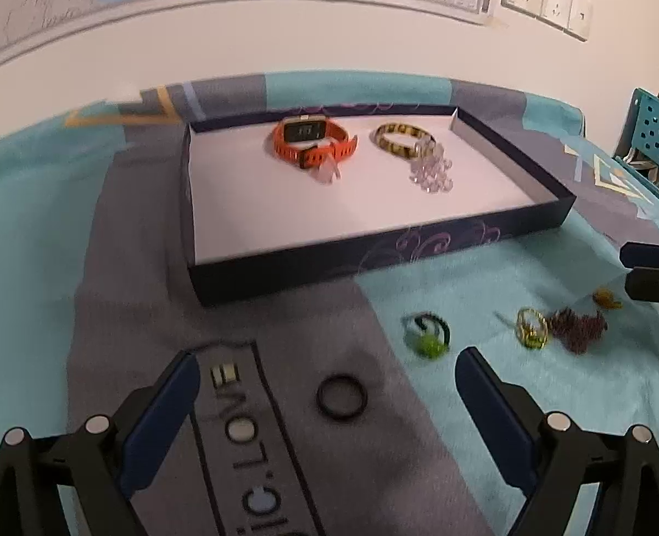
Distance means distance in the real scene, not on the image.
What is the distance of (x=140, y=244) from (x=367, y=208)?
15.8 centimetres

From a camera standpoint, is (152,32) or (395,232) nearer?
(395,232)

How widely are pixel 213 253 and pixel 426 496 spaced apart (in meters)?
0.170

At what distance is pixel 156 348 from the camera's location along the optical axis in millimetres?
149

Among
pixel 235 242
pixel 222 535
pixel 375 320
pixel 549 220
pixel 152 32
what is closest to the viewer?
pixel 222 535

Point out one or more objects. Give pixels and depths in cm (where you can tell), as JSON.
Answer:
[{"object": "clear bead bracelet", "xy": [427, 170]}, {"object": "dark blue tray", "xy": [379, 261], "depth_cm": 19.1}, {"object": "black ring", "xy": [342, 396]}, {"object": "yellow-black bangle", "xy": [398, 138]}, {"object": "orange watch", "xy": [313, 147]}, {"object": "green-black ring", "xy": [424, 335]}]

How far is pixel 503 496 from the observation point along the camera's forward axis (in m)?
0.109

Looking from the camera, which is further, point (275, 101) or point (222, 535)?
point (275, 101)

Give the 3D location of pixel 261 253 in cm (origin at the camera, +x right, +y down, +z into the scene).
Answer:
(-3.2, -0.7, 15.7)

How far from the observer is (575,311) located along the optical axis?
0.600 ft

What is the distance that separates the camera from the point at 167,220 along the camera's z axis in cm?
21.4

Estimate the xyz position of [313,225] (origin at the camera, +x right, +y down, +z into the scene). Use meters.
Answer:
(-0.010, -0.028, 0.219)

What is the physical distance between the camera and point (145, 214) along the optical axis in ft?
0.710

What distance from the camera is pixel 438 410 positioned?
14.0cm

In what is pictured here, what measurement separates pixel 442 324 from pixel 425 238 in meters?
0.051

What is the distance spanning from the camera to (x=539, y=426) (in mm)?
66

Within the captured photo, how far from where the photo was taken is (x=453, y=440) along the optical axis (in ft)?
0.424

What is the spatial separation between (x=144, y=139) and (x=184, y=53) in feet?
0.357
